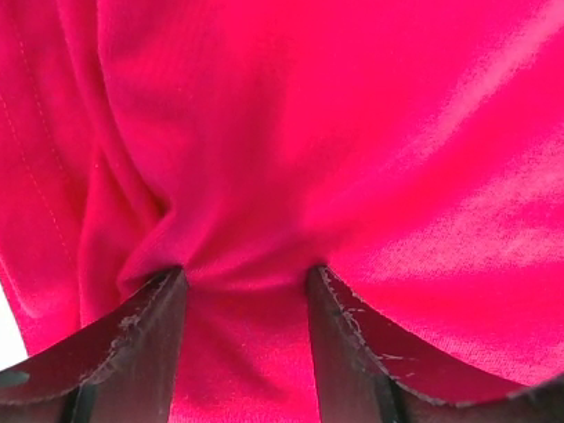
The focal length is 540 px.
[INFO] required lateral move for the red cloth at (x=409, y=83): Right.
